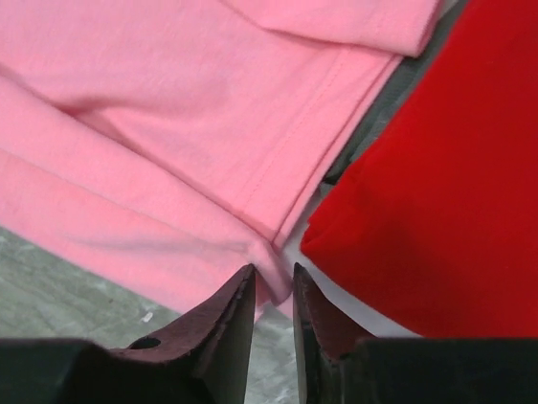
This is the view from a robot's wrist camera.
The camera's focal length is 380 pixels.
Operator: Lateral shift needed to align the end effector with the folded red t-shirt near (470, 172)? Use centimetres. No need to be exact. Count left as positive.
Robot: -6
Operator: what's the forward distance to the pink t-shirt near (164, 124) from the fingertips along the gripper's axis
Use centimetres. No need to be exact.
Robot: 7
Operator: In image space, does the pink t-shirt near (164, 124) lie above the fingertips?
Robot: yes
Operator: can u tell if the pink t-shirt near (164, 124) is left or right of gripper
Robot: left
